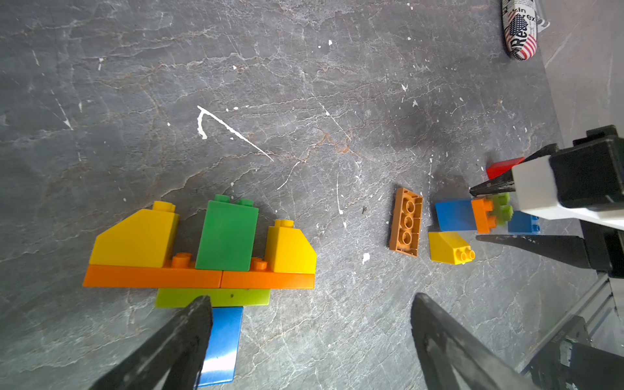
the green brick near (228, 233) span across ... 0.031 m.
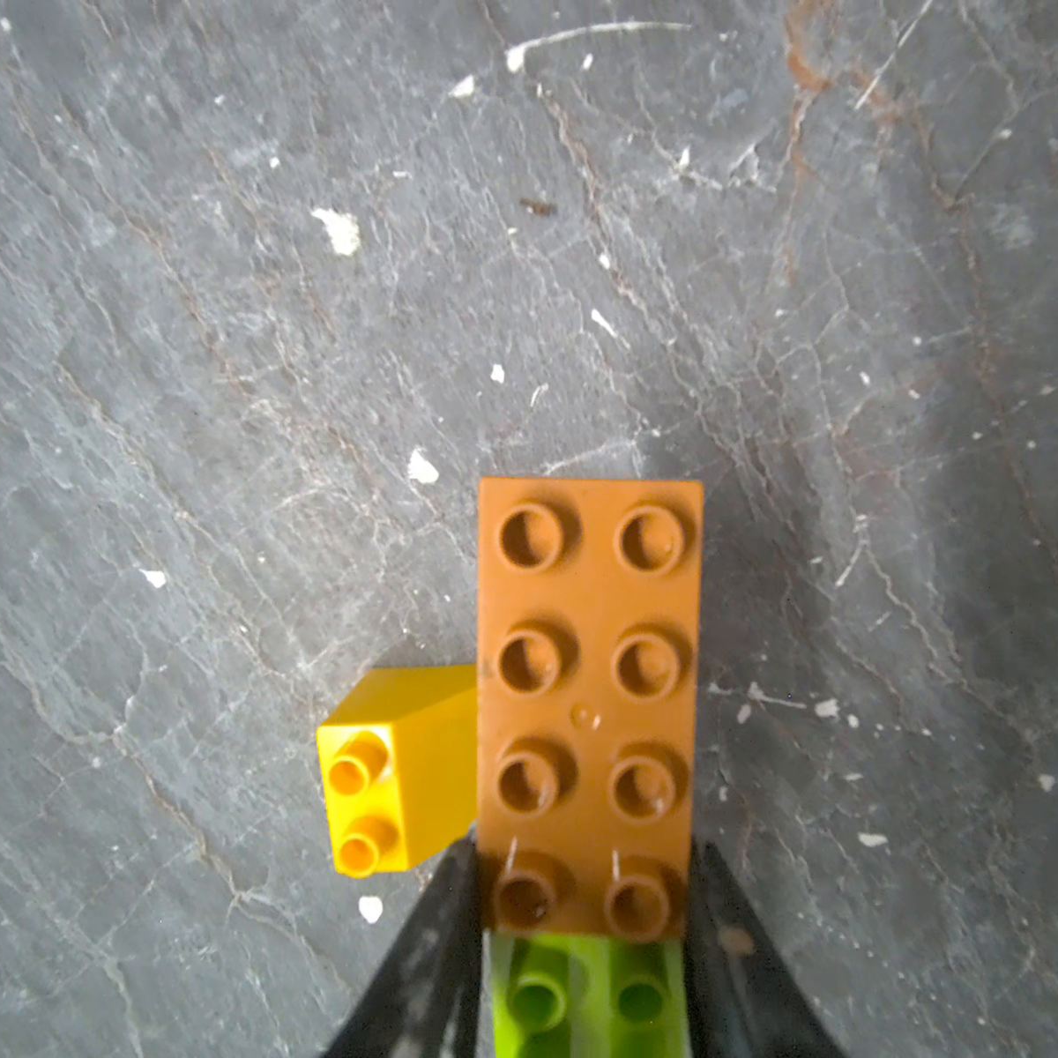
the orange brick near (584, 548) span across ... 0.030 m.
